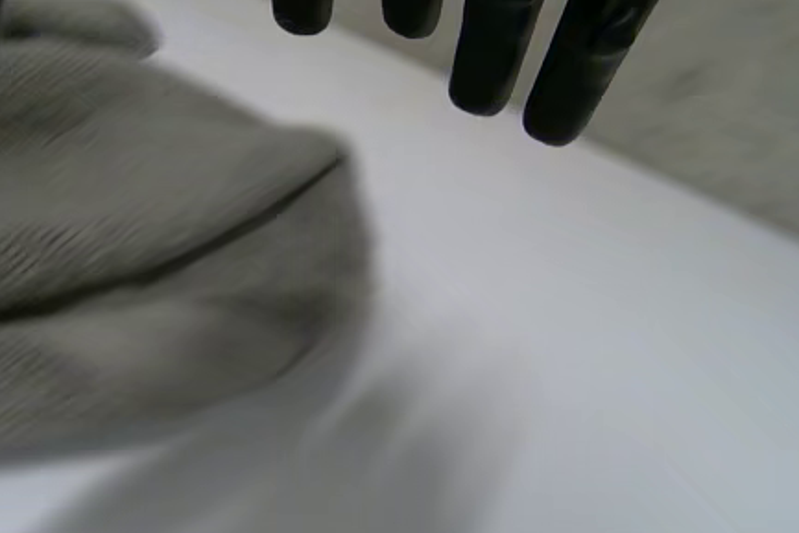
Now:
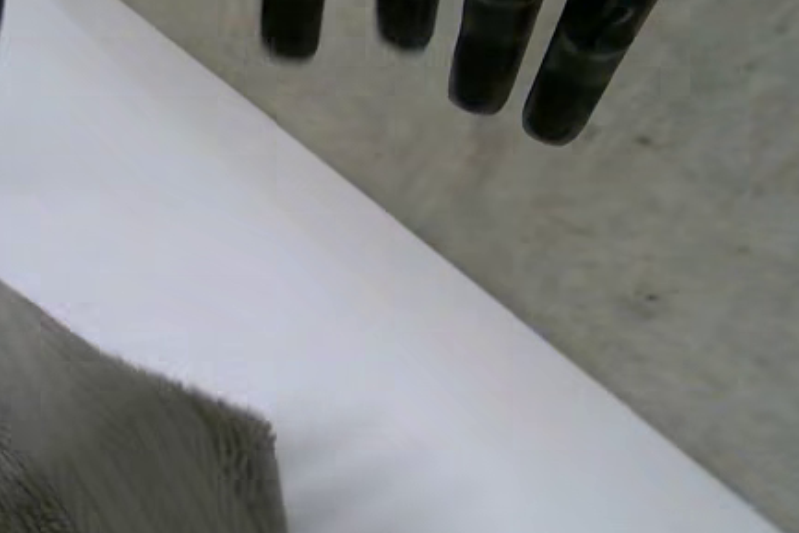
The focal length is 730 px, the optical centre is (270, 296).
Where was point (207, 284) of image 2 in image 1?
hidden
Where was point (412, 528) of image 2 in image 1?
[551, 334]
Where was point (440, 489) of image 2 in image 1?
[559, 296]
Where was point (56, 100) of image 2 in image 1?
hidden
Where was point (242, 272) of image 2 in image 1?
hidden
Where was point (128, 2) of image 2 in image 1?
out of view
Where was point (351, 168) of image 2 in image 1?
[357, 23]
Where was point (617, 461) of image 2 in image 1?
[691, 236]
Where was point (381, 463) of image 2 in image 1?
[502, 287]
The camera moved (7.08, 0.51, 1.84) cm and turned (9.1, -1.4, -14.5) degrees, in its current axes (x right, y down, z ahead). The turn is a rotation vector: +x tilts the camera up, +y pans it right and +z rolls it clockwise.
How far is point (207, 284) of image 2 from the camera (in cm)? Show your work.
In image 1: hidden, so can't triangulate
Depth ≈ 43.5 cm
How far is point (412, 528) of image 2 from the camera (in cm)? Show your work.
In image 1: (551, 334)
Lens distortion: small
Without the rotation = (551, 334) rotated by (-9.1, 1.4, 14.5) degrees = (546, 527)
Shift in x = 546 − 412 = 134 px
Pixels from centre = 546 − 270 = 276 px
Depth = (focal length × move right − pixels from centre × move ahead) / shift = (730 × 7.08 − 276 × 1.84) / 134 = (5168.4 − 507.84) / 134 = 4660.56 / 134 = 34.8 cm
